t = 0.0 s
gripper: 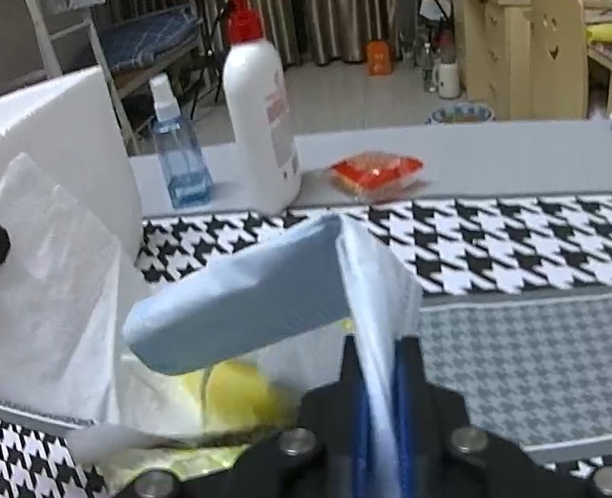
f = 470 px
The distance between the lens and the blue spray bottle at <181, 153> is 17.0 inches.
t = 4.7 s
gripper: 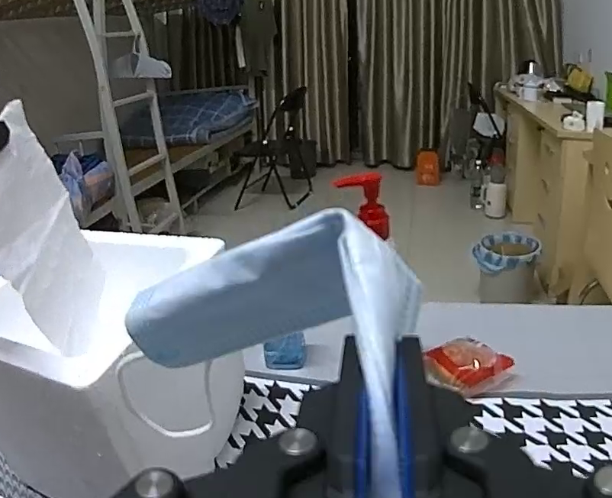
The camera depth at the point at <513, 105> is 97.7 inches.
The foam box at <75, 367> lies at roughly 8.8 inches from the camera.
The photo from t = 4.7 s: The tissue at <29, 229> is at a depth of 9.9 inches.
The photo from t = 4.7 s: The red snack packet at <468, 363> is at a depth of 16.1 inches.
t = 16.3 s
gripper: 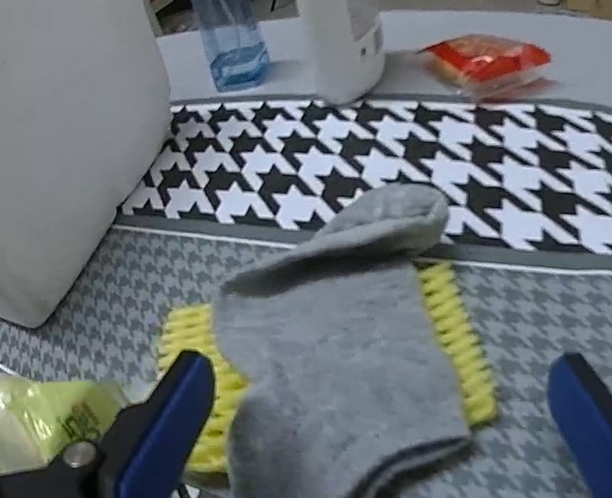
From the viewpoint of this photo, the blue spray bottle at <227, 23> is 12.2 inches away.
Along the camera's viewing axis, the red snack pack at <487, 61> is 9.9 inches out.
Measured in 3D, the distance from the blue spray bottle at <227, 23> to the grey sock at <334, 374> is 10.5 inches.
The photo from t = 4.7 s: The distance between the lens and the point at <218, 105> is 138.0 inches.
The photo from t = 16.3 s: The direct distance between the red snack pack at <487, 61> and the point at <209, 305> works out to 8.3 inches.
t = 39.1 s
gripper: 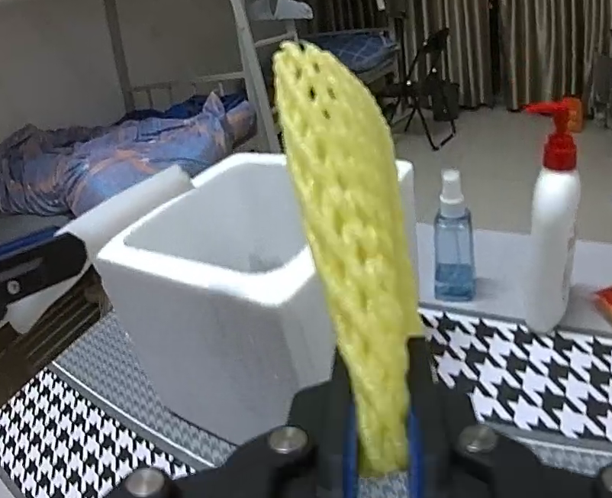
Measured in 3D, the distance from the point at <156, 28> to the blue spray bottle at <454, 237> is 113.3 inches.
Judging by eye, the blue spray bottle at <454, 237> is 16.4 inches from the camera.
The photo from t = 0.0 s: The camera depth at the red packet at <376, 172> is 15.7 inches.
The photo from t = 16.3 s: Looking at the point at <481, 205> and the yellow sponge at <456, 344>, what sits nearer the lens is the yellow sponge at <456, 344>.
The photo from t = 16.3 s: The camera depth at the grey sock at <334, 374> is 6.0 inches.
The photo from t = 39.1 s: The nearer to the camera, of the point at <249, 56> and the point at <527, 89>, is the point at <249, 56>.
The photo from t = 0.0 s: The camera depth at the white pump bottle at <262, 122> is 14.4 inches.
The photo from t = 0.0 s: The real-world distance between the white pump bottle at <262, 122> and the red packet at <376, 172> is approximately 4.3 inches.
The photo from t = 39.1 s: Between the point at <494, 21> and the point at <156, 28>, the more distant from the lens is the point at <494, 21>.
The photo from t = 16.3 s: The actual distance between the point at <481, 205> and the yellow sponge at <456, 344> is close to 3.1 inches.
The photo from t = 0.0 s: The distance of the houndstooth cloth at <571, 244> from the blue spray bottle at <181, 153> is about 13.8 inches.
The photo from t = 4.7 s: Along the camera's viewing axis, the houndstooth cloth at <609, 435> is 12.6 inches out.
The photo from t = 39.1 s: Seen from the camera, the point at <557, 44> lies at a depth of 118.0 inches.
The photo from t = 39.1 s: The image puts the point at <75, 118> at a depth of 90.7 inches.
